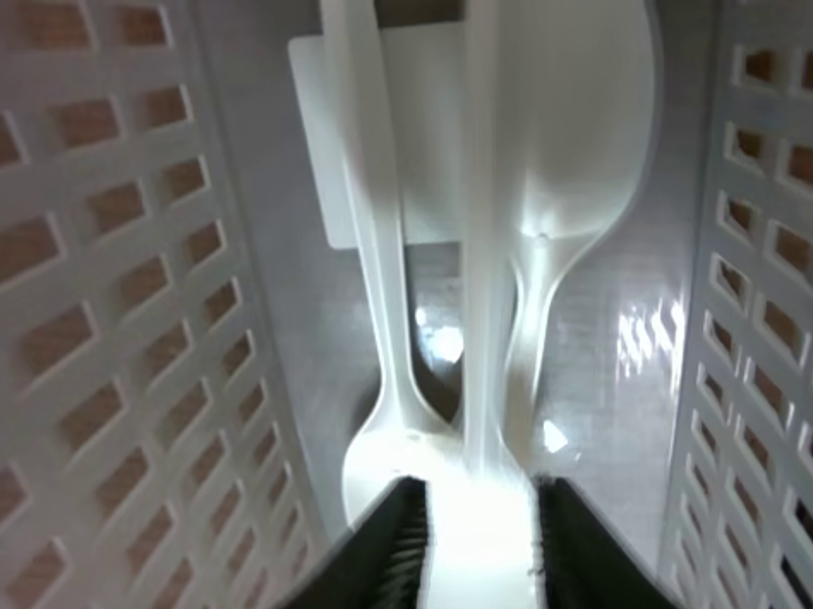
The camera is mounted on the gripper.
TCP lateral offset to the white utensil @ (405, 445) (m; count right as positive) ... -0.02
in-plane offset from the tool axis to the handle @ (352, 33) (m; count right and up as positive) ... -0.02, 0.07
the handle @ (352, 33) camera range (m) ... 0.11
